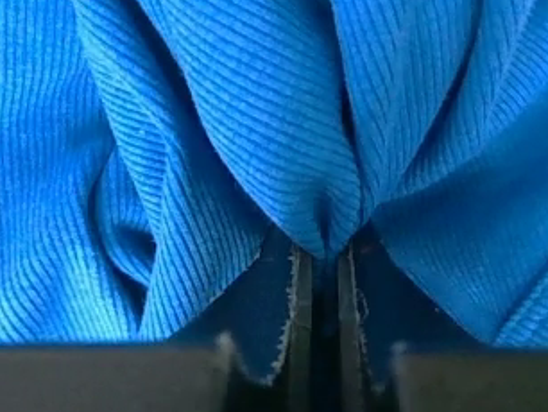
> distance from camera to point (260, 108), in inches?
About 4 in from the camera.
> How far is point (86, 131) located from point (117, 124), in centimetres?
I get 2 cm.
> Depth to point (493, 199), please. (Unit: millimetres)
133 mm or so.
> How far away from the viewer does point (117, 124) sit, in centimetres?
13 cm, roughly.
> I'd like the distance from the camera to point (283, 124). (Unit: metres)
Point (283, 124) sits about 0.10 m away.
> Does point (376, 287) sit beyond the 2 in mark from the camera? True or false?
True.
